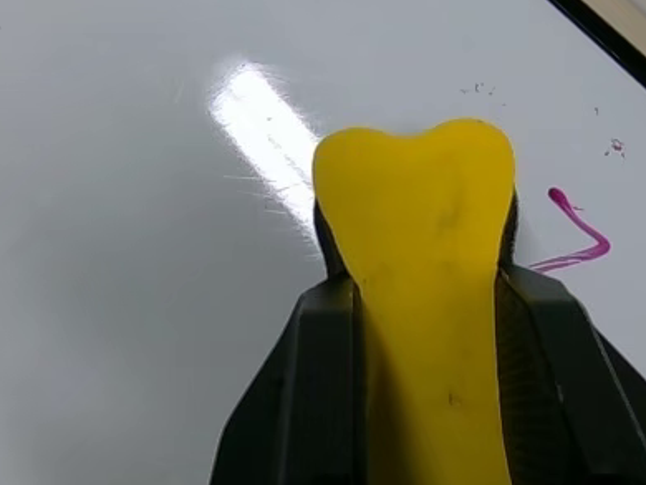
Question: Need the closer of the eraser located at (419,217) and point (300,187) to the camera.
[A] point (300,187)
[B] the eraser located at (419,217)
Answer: [B] the eraser located at (419,217)

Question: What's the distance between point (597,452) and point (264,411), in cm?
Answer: 3.4 centimetres

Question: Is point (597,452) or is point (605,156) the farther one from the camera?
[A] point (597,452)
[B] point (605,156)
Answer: [B] point (605,156)

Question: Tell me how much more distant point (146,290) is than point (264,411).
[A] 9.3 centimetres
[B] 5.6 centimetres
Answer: [B] 5.6 centimetres

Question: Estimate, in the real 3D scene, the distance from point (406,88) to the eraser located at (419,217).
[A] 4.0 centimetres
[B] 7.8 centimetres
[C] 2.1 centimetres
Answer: [A] 4.0 centimetres

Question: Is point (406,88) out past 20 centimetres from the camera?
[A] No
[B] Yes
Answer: [A] No

